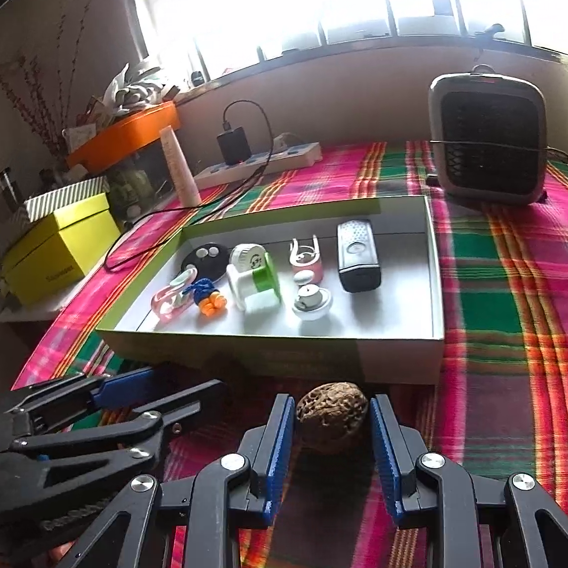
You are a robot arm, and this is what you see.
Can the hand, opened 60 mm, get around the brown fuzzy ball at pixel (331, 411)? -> Yes.
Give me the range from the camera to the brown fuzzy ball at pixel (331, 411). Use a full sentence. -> The brown fuzzy ball at pixel (331, 411) sits 11.0 cm from the camera.
